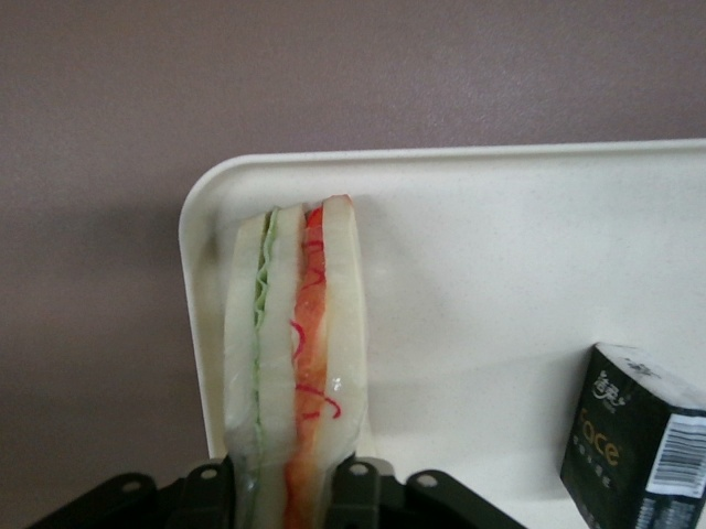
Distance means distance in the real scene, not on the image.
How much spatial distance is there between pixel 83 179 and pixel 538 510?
272mm

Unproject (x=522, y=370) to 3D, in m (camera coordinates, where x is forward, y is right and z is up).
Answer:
(0.201, 0.078, -0.048)

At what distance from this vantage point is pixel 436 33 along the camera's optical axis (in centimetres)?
17.2

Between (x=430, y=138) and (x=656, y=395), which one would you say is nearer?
(x=656, y=395)

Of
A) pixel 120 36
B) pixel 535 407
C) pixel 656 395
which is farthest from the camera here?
pixel 535 407

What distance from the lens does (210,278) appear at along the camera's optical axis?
0.193 metres

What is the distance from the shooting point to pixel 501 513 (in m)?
0.096

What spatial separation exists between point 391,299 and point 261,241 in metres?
0.068

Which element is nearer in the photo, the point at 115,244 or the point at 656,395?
the point at 656,395

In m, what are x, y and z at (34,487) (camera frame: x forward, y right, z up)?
(0.224, -0.169, -0.114)

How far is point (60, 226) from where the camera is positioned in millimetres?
192

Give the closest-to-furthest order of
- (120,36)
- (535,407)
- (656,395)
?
(656,395) → (120,36) → (535,407)

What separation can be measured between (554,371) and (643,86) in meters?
0.129

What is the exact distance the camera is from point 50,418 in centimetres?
21.5

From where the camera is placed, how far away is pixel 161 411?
0.213 meters

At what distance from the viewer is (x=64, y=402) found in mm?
213

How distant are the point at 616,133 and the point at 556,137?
0.081 feet

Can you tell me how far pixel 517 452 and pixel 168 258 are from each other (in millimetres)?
193

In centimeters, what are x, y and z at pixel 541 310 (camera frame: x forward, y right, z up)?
(19.4, 8.4, -1.8)

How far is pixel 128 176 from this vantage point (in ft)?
0.613

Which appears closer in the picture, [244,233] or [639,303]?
[244,233]

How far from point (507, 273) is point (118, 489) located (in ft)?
0.531

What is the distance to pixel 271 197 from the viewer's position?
0.607 feet
